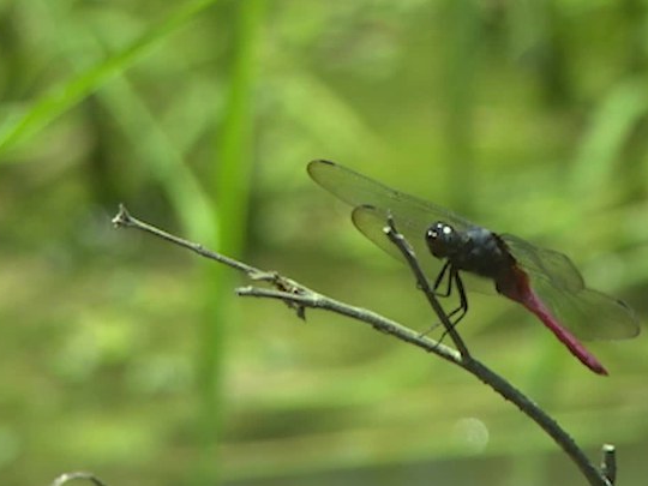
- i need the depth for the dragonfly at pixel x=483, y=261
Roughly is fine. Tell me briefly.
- Roughly 46 centimetres from the viewpoint.
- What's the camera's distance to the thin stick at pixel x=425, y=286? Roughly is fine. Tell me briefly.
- Approximately 40 centimetres.
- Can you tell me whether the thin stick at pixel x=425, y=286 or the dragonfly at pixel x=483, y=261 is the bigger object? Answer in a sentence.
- The dragonfly comes out bigger.
